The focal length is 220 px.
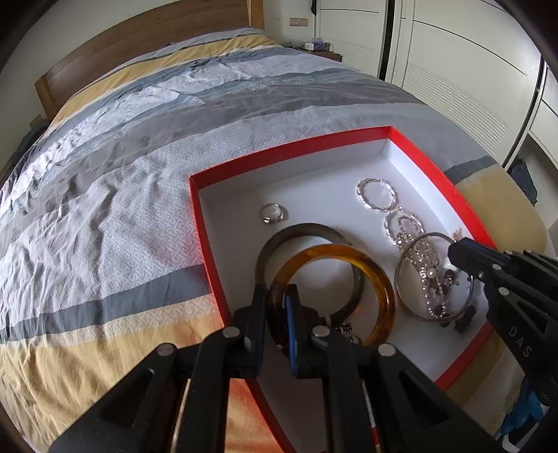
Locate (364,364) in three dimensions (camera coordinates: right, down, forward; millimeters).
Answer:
(32, 47, 62)

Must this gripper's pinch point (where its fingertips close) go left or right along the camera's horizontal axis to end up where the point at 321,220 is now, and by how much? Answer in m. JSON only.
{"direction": "right", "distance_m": 0.036}

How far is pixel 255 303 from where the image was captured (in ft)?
0.313

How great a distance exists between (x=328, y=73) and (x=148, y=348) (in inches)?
24.82

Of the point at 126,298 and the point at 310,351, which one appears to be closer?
the point at 310,351

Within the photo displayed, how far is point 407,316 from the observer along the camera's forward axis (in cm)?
12.3

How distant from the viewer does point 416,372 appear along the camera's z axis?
4.9cm

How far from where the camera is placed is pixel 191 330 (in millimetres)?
122

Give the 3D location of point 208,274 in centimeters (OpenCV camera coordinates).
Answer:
(-3.5, 2.1, 10.7)

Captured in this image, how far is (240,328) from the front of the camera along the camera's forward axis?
0.261 feet

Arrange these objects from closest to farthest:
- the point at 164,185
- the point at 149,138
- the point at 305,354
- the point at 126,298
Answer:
the point at 305,354, the point at 126,298, the point at 164,185, the point at 149,138

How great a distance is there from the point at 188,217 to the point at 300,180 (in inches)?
4.05

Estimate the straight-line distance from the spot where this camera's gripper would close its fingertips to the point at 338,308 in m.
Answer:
0.043

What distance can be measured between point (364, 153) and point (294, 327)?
185mm

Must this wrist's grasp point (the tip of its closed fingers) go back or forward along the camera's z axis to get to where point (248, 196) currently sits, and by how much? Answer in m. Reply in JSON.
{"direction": "forward", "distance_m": 0.049}

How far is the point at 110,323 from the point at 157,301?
52 millimetres

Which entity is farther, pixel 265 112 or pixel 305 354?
pixel 265 112

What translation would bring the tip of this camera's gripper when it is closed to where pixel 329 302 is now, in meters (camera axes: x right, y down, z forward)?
(0.035, 0.009, 0.001)

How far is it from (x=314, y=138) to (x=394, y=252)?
0.373 feet

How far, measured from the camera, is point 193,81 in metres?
0.450

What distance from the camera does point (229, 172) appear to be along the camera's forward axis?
16.1 cm

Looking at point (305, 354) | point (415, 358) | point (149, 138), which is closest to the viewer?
point (305, 354)

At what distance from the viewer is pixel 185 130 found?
257 millimetres

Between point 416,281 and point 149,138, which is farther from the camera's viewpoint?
point 149,138

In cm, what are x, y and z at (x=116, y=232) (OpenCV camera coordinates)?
(-15.7, -0.2, 16.9)

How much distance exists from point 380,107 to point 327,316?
1.123ft

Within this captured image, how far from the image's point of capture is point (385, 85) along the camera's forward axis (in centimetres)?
38.0
